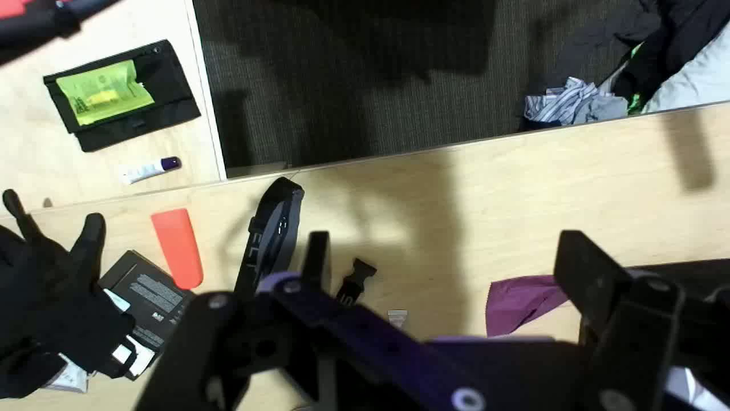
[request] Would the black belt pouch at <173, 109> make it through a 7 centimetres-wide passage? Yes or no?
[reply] No
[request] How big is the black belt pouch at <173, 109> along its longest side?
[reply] 16.5 centimetres
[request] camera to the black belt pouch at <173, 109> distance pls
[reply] 57.5 centimetres
